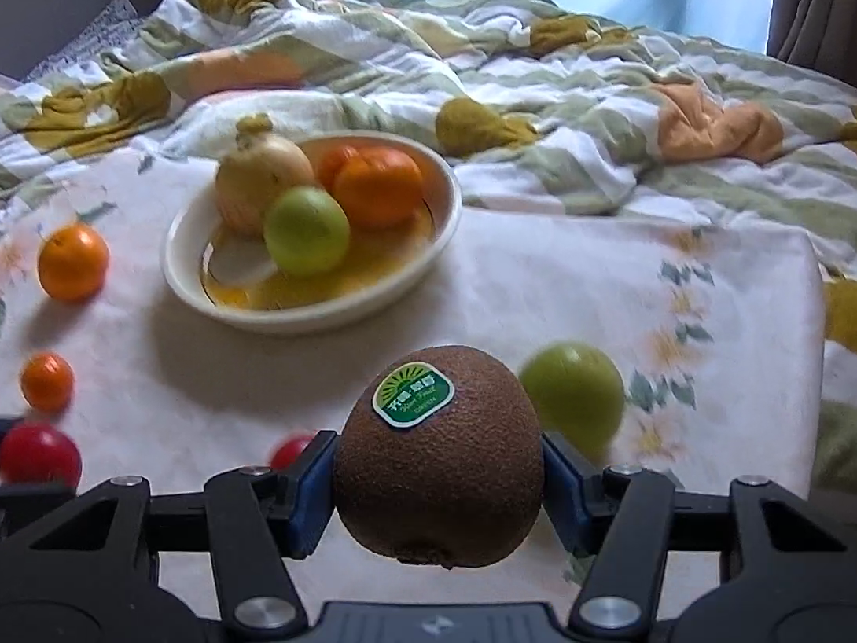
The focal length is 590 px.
To be at the green fruit at x=306, y=230, must the brown kiwi go farther from the camera or closer to it?
Answer:
farther
Which side of the image would the brown kiwi move toward on its way to the cream bowl at x=302, y=321, the left or the right?
Answer:
left
What horizontal direction, left or right, takes the brown kiwi to the green fruit at x=306, y=230 in this picture?
Answer:
left
Is the green fruit at x=306, y=230 too wide to fit between gripper fingers that open to 0.04 meters?
Answer:
yes
Would a person carrying the yellow onion-like fruit at x=262, y=179 over to the brown kiwi have to move it toward the right or the left side of the photo?
Answer:
right
Is the yellow onion-like fruit at x=262, y=179 down or up from the brown kiwi, going by the image?
Answer:
up
When the brown kiwi is the comparison point, does the cream bowl at x=302, y=321 sit closer to the camera or farther from it?
Answer:
farther
